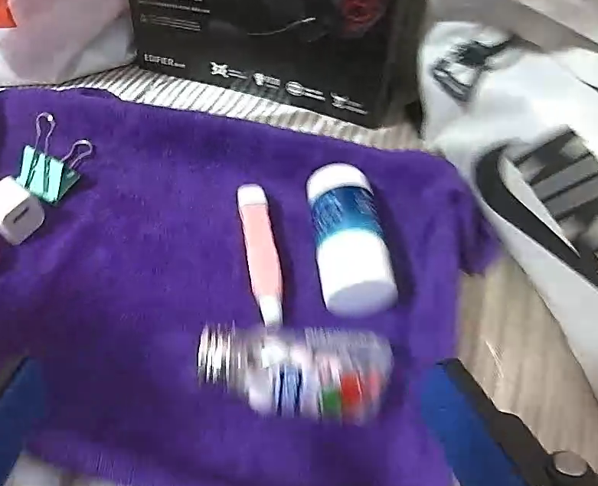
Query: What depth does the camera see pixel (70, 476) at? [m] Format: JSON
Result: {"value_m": 0.178}
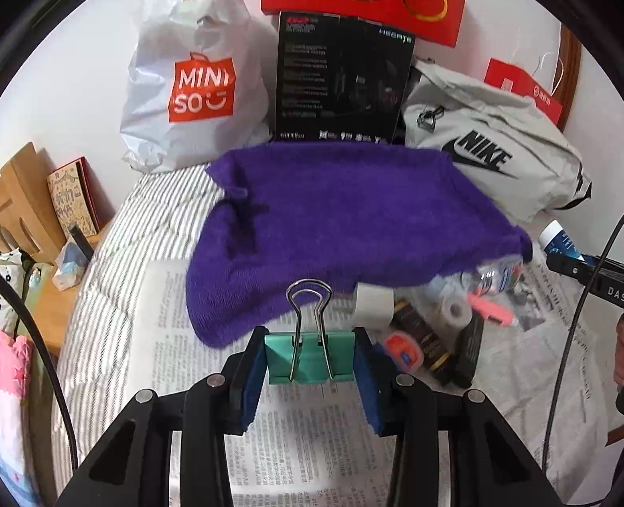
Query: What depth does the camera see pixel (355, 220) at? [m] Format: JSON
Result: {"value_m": 0.254}
